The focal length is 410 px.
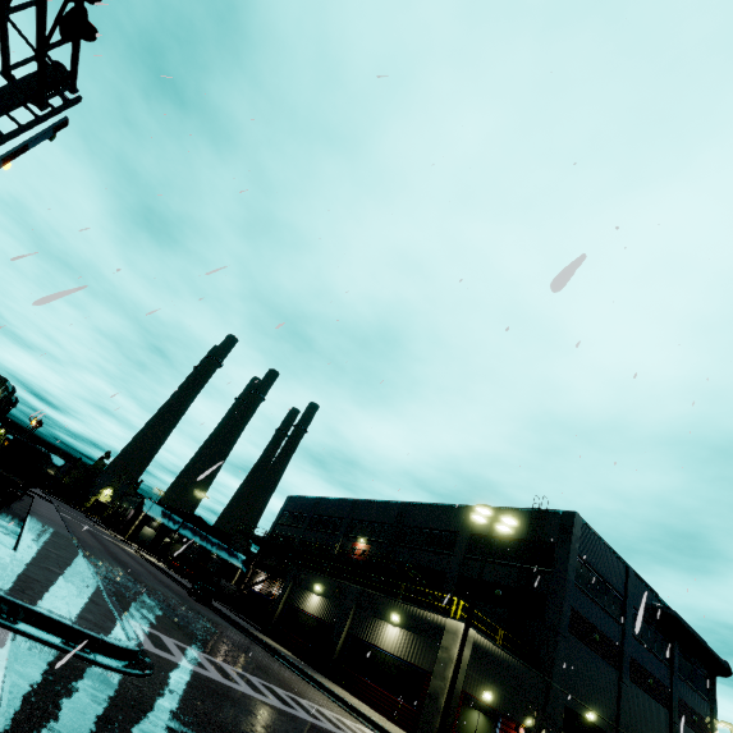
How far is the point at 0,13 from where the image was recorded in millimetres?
7563

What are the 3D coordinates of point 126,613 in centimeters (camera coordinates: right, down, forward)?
(-723, 741, 1195)

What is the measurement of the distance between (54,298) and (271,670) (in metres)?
19.6

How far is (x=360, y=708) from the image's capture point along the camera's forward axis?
688 inches

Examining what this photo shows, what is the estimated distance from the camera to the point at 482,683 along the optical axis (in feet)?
64.6

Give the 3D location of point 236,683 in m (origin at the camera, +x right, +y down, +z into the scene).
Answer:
(-3.53, 8.53, 10.80)

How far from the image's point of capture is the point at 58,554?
13.7 meters

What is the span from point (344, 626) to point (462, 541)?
39.9 feet

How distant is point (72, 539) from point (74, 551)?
6134mm

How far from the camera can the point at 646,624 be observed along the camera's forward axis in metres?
31.3

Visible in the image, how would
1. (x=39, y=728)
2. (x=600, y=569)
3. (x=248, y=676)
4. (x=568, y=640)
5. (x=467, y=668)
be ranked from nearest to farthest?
1. (x=39, y=728)
2. (x=248, y=676)
3. (x=467, y=668)
4. (x=568, y=640)
5. (x=600, y=569)

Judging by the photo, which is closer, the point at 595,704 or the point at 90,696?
the point at 90,696

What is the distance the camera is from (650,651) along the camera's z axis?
100ft

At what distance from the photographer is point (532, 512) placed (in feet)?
99.3

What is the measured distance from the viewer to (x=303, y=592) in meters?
29.4

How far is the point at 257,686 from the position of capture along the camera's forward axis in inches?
473

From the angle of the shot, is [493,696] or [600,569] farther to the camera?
[600,569]

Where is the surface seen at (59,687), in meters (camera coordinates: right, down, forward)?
(-4.01, 4.19, 5.16)

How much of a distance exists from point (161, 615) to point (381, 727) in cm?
938

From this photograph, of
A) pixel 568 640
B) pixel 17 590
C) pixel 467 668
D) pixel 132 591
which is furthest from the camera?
pixel 568 640

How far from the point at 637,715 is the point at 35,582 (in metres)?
36.5

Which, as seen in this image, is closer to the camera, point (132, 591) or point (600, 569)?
point (132, 591)

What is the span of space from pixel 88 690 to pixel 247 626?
2713cm
